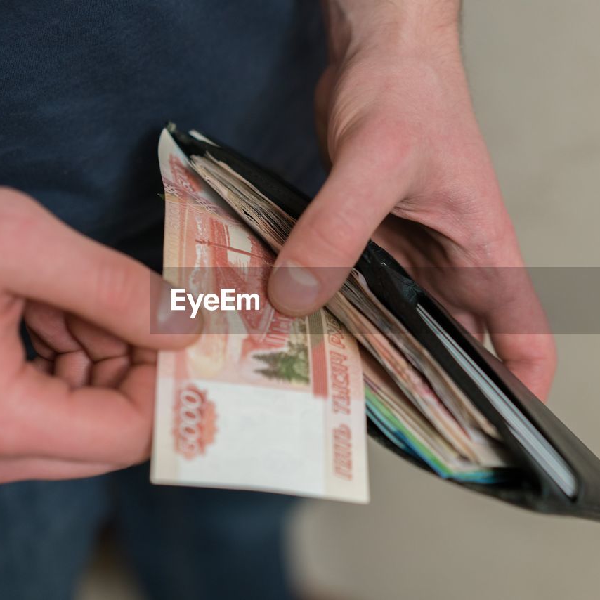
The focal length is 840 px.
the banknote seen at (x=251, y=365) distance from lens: 27.1 cm
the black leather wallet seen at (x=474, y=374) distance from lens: 27.2 cm
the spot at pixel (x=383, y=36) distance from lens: 34.1 cm
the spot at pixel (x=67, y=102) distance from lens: 32.7 cm
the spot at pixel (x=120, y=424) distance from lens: 25.2 cm
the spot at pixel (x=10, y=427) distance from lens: 23.8 cm
